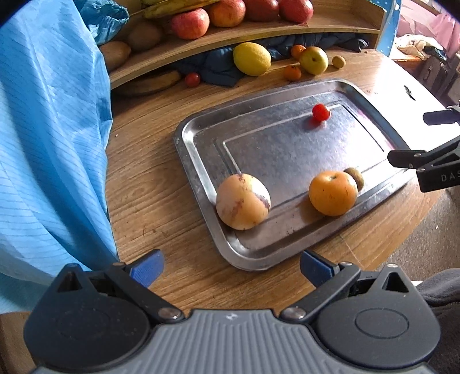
Tallying items from right to left across the image, does the pale round fruit at pixel 243,203 get tallied before the cherry tomato at pixel 320,112? Answer: no
Which side edge of the frame is the cherry tomato at pixel 320,112 closest to: left or right? Answer: right
If a flash went off at the camera, which object would its light reach first, the pale round fruit at pixel 243,203 or the cherry tomato at pixel 320,112? Answer: the pale round fruit
If you rescaled a life-size picture of the pale round fruit at pixel 243,203 to the real size of the metal tray at pixel 266,135, would it get smaller? Answer: no
The pale round fruit at pixel 243,203 is smaller than the metal tray at pixel 266,135 in real life: true or false? Answer: true
